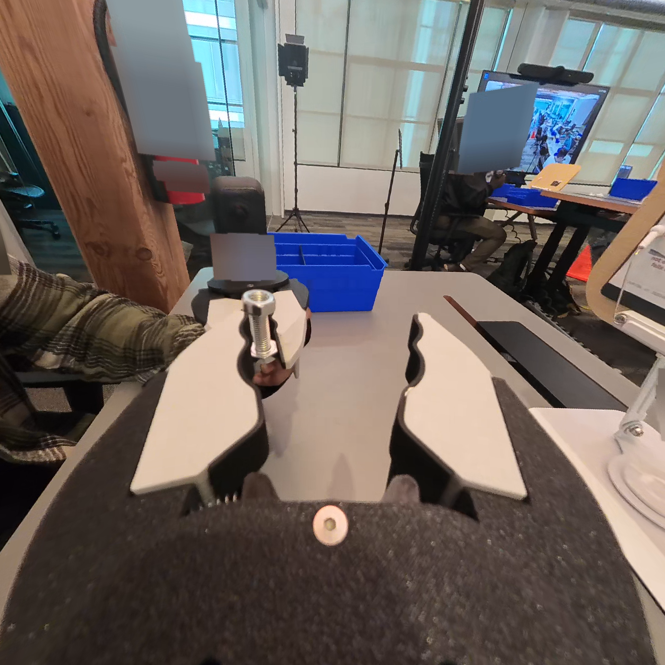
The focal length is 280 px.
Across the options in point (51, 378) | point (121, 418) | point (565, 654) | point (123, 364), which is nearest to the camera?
point (565, 654)

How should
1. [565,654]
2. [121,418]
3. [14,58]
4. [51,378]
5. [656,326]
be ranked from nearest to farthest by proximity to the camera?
[565,654], [121,418], [656,326], [51,378], [14,58]

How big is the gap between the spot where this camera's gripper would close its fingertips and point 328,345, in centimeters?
32.8

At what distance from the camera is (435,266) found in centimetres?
267.5

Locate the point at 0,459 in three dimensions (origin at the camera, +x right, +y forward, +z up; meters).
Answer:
(-0.343, 0.288, -0.131)

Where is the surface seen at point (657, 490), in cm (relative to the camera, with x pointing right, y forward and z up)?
(33.1, 28.4, -16.1)

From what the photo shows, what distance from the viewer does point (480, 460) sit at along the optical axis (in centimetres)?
6.4

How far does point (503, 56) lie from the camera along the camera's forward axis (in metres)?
3.987

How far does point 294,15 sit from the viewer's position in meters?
3.549

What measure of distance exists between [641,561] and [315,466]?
29.1 centimetres

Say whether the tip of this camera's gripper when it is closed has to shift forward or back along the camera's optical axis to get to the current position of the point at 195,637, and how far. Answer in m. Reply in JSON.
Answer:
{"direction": "back", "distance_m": 0.106}

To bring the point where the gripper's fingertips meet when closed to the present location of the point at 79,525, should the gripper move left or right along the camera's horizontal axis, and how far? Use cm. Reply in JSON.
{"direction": "left", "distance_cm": 4.7}

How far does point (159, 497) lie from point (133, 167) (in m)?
0.779

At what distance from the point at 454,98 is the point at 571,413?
1188 mm

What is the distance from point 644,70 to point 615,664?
304.90 inches

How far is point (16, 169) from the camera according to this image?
3.058 meters

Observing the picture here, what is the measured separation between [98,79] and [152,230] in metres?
0.275

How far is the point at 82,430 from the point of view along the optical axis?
421 mm

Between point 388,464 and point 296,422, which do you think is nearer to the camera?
point 388,464

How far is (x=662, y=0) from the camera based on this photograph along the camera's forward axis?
331.8 centimetres

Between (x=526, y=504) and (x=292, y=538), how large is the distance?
1.86 inches

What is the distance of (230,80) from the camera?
12.228 ft

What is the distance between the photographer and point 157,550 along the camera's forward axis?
0.046 m

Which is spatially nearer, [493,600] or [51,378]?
[493,600]

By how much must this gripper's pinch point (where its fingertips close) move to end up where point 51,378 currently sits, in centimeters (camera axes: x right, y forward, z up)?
(-44.6, 30.0, -8.3)

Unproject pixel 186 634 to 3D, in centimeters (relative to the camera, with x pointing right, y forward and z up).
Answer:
(-2.0, 3.8, -4.1)

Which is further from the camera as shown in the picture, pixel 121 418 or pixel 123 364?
pixel 123 364
